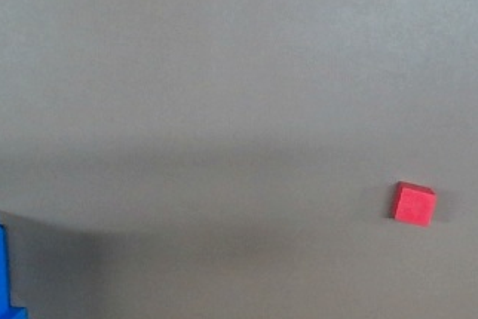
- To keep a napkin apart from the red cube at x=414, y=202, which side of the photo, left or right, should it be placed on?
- left
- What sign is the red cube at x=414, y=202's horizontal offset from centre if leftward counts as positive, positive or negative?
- negative
